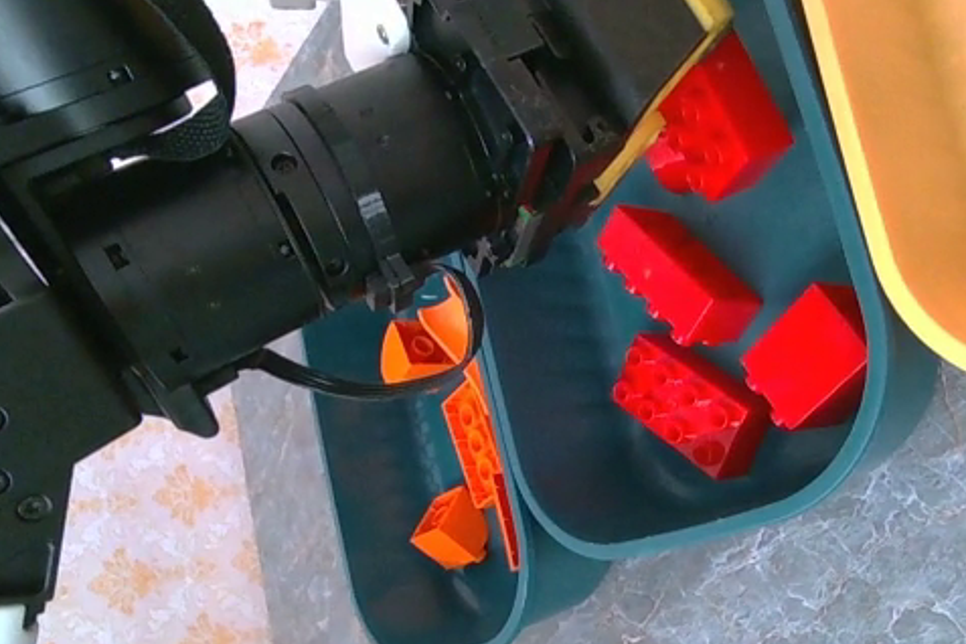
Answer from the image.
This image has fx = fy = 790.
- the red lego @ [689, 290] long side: 2.7 inches.
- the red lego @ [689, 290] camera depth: 11.4 inches.
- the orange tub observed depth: 9.6 inches.
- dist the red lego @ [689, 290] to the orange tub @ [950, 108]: 4.0 inches.
